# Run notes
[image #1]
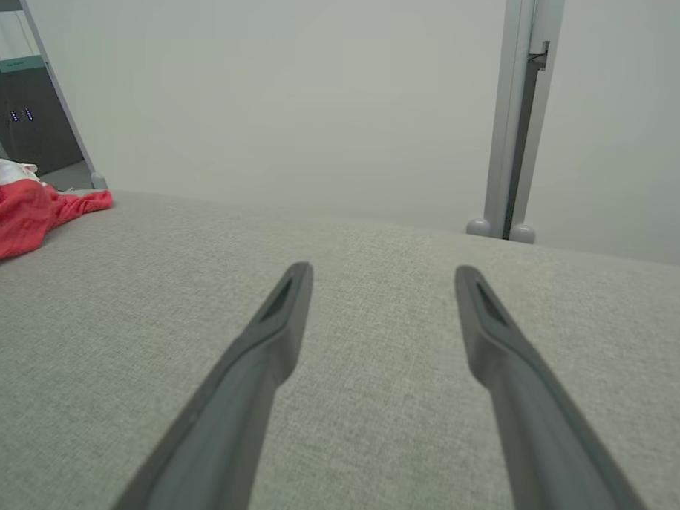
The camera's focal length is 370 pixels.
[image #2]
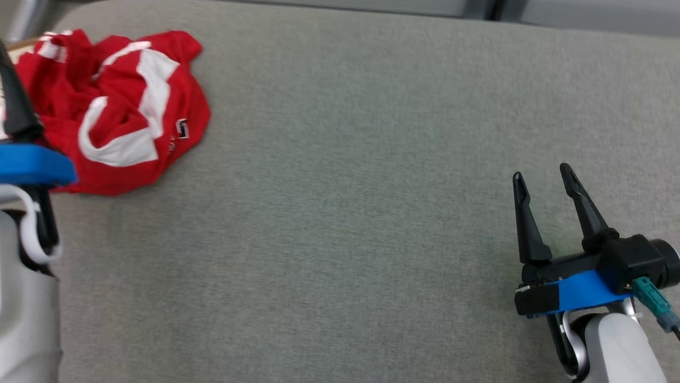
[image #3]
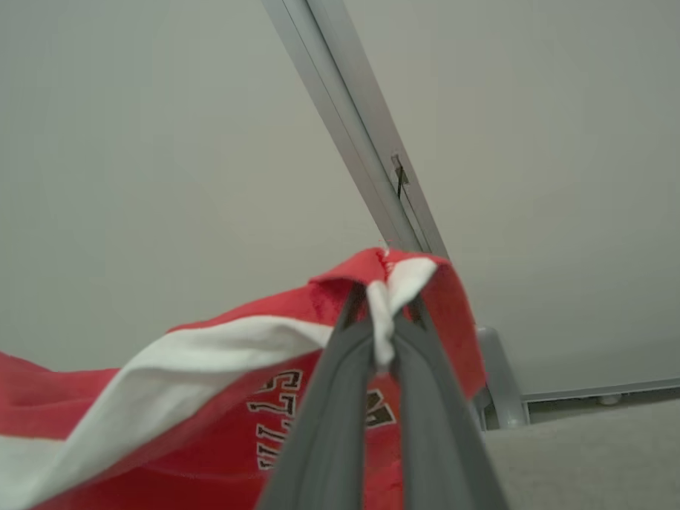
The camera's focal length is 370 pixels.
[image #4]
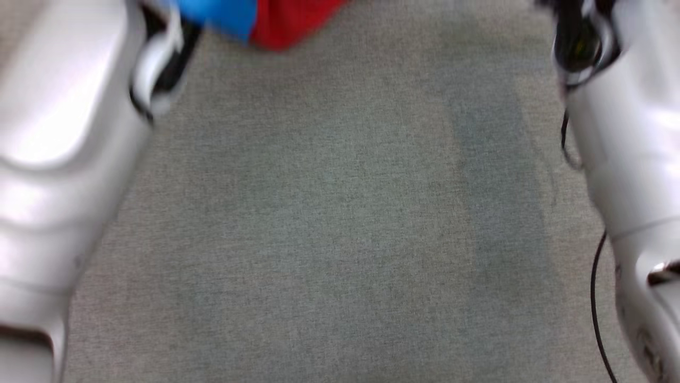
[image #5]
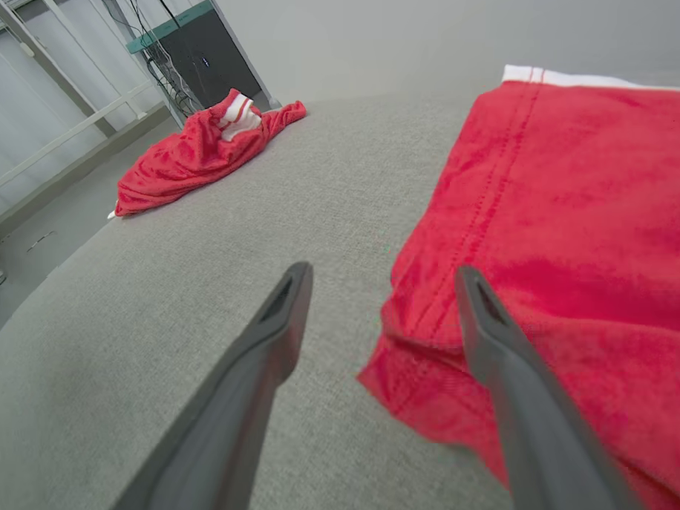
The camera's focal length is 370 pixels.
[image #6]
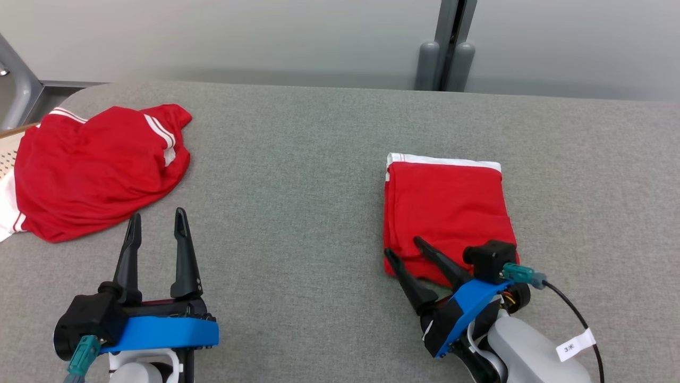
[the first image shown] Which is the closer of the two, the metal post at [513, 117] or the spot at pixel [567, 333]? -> The spot at pixel [567, 333]
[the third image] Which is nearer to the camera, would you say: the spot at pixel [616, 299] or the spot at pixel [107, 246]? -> The spot at pixel [616, 299]
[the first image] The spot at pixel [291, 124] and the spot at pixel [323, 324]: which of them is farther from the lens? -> The spot at pixel [291, 124]
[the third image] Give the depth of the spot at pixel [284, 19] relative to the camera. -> 34 centimetres
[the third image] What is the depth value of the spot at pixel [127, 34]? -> 38 centimetres
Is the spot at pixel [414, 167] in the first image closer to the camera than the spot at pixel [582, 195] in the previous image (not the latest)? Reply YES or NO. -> NO
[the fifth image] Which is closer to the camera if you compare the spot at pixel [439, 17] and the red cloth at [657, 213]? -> The red cloth at [657, 213]
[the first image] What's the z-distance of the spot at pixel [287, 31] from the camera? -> 57 centimetres
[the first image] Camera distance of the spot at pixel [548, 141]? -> 47 centimetres
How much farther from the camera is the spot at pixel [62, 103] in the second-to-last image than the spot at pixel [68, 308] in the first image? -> 196 centimetres
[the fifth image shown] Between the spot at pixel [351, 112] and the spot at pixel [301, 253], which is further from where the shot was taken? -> The spot at pixel [351, 112]
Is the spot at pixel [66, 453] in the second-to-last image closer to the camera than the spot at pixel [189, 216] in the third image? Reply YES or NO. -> YES
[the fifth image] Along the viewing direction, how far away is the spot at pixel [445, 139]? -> 25 centimetres
